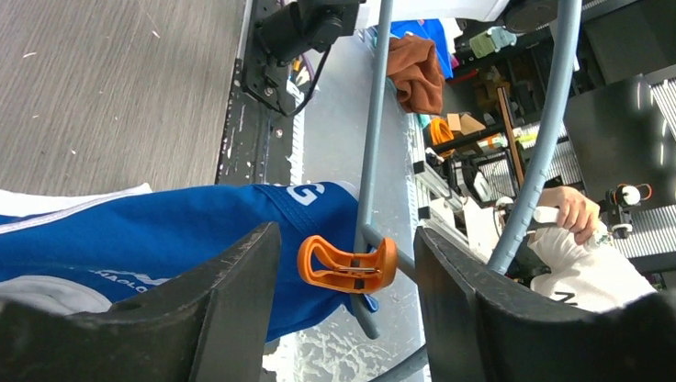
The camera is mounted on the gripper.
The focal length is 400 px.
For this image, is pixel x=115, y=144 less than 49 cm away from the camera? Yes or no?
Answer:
yes
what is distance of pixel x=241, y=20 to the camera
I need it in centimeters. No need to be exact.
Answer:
52 cm
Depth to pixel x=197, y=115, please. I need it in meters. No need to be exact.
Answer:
0.42 m
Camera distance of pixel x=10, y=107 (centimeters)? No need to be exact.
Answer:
28 cm
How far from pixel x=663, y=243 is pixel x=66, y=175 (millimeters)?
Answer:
3941 mm
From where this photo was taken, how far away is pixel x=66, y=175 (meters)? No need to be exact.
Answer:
0.30 m
